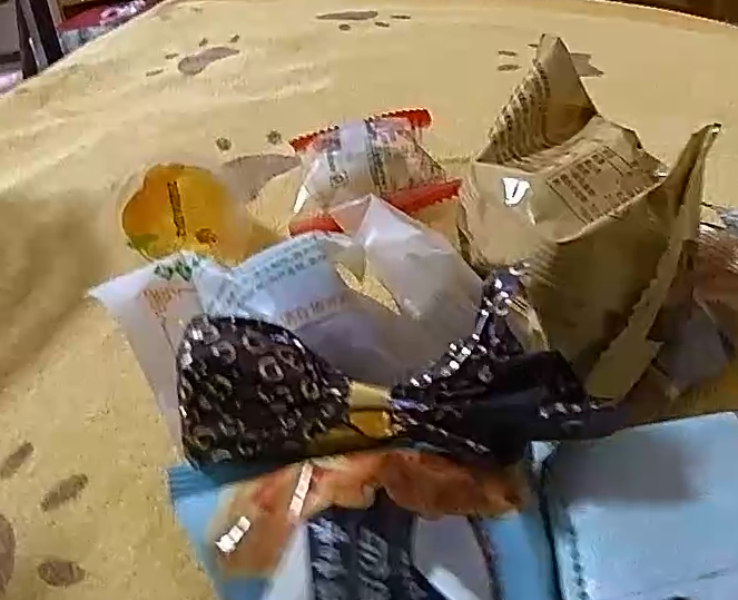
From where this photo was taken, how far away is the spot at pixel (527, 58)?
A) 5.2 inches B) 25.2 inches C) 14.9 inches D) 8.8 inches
C
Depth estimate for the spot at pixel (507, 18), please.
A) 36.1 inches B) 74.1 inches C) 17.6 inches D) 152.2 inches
C
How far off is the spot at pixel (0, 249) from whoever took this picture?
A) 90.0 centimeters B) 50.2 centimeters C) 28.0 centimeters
C
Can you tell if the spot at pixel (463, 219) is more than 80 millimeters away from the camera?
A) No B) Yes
B
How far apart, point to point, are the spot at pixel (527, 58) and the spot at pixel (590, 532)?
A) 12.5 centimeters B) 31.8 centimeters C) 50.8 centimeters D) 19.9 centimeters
B
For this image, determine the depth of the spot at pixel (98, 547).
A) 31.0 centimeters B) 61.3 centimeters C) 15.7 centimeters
C
